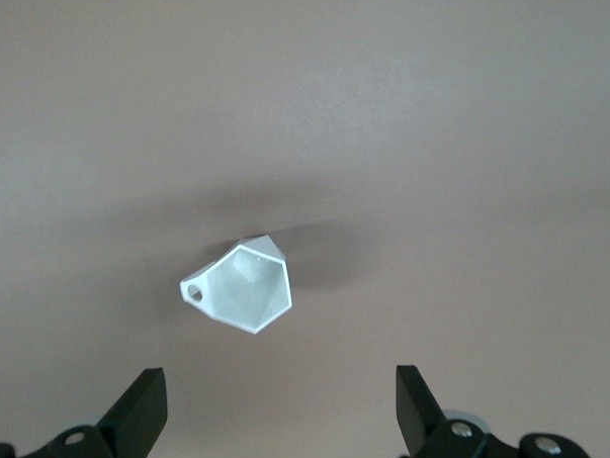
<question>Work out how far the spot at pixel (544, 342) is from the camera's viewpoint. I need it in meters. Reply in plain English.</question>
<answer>The z-distance from the camera to the spot at pixel (544, 342) is 0.490 m.</answer>
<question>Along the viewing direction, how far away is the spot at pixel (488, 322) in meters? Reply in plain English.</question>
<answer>The photo places the spot at pixel (488, 322) at a depth of 0.484 m.</answer>
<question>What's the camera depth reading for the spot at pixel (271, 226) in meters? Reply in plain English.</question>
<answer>The photo places the spot at pixel (271, 226) at a depth of 0.460 m.</answer>
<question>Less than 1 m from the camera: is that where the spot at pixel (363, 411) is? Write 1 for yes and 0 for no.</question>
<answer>1</answer>
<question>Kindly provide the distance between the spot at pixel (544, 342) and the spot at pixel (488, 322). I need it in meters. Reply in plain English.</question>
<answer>The 3D distance between the spot at pixel (544, 342) and the spot at pixel (488, 322) comes to 0.081 m.</answer>
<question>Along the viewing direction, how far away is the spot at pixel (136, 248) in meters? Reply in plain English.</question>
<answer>The range from the camera to the spot at pixel (136, 248) is 0.462 m.</answer>
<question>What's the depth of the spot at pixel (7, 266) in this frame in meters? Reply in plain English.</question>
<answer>The spot at pixel (7, 266) lies at roughly 0.463 m from the camera.</answer>
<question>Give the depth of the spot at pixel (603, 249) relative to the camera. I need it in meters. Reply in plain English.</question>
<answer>Along the camera's viewing axis, the spot at pixel (603, 249) is 0.468 m out.</answer>
